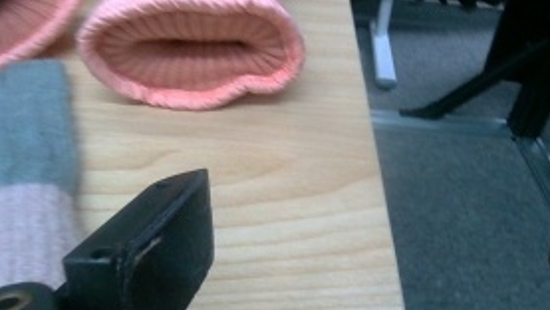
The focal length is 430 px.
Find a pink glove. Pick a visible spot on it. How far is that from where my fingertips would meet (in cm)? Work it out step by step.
Where the fingertips would meet: pixel (372, 207), depth ≈ 11.2 cm
Pink glove: pixel (191, 42), depth ≈ 19.9 cm
Ahead = object depth − fingertip depth = 19.9 − 11.2 = 8.7 cm
Right of the fingertips ≈ -7.7 cm
Down from the fingertips ≈ -7.0 cm
Straight-line distance = √(ahead² + right² + down²) = √(8.7² + (-7.7)² + (-7.0)²) = 13.6 cm
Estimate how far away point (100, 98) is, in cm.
20.9
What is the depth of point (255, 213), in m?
0.165
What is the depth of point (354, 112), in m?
0.223
